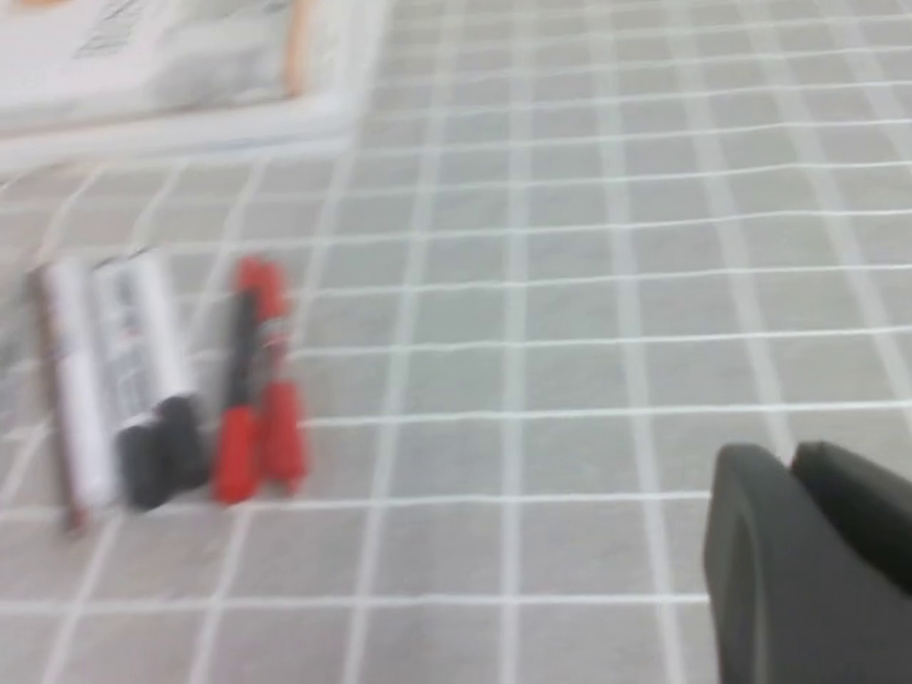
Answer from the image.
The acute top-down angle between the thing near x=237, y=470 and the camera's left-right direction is 82 degrees.
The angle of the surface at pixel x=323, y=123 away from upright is 21 degrees.
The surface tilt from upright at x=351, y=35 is 43 degrees.
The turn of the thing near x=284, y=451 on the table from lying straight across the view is 80 degrees.
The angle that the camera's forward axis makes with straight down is 46 degrees.
